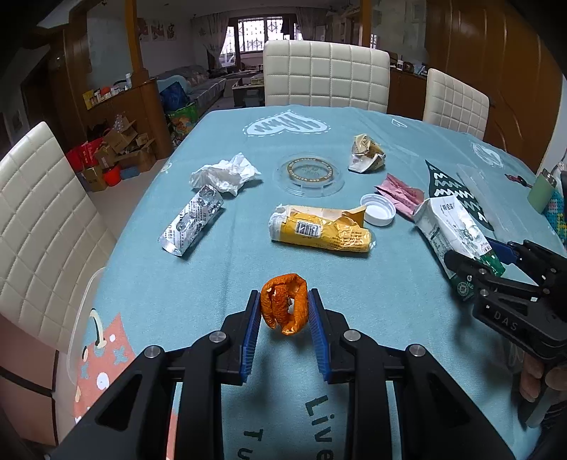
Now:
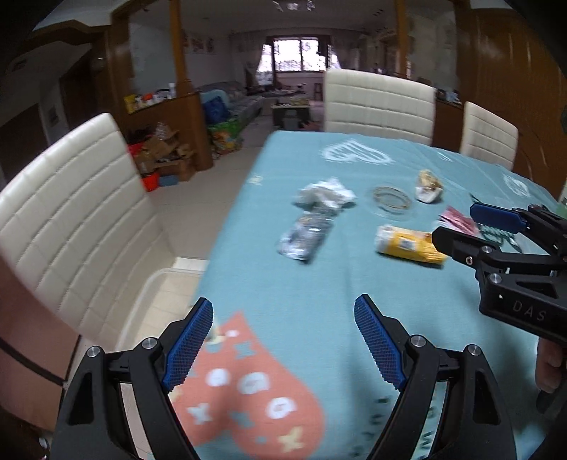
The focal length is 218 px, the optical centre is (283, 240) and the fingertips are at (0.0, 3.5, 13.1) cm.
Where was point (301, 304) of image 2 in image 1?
[170, 308]
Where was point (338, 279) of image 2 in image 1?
[215, 277]
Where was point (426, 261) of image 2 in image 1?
[341, 249]
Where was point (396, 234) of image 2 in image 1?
[292, 216]
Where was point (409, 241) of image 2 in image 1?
[311, 225]
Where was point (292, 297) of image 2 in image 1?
[163, 300]
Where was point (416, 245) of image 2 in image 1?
[322, 230]
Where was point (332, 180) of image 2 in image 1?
[236, 157]
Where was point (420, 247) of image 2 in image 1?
[330, 232]
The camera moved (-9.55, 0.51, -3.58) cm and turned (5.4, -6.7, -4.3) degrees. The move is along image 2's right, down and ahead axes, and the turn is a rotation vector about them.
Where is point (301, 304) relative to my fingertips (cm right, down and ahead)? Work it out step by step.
Same point in image 1: (170, 308)
Lens distortion: too large to triangulate
Depth ≈ 19.5 cm
Right of the camera ≈ 1.7 cm
Down from the camera ≈ 6.0 cm
From the fingertips = (right, down, depth) − fingertips = (1.7, 6.0, 19.5) − (0.0, 3.5, 13.1) = (1.7, 2.5, 6.4) cm
Between the fingers? no
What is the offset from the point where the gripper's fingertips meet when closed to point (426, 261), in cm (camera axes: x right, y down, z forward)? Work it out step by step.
Same point in image 1: (341, 249)
Lens distortion: too large to triangulate
Depth ≈ 21.0 cm
Right of the camera ≈ 16.3 cm
Down from the camera ≈ 2.4 cm
From the fingertips = (right, down, depth) − fingertips = (16.3, 2.4, 21.0) − (0.0, 3.5, 13.1) = (16.3, -1.1, 7.9) cm
Between the fingers? no
